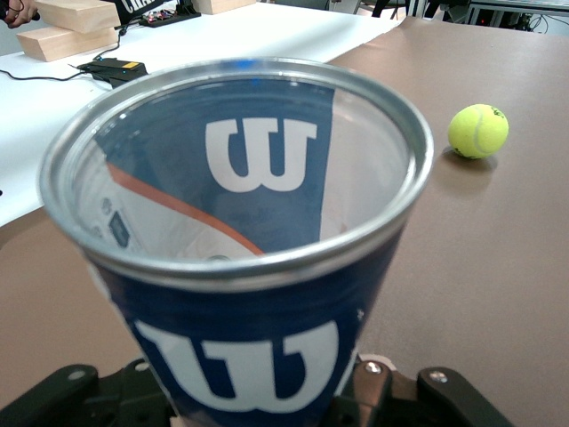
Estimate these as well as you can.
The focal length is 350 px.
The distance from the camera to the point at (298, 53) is 0.807 m.
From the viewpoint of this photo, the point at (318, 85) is 0.113 m away.
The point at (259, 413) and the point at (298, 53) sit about 0.845 m from each other.
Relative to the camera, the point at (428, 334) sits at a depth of 0.258 m.
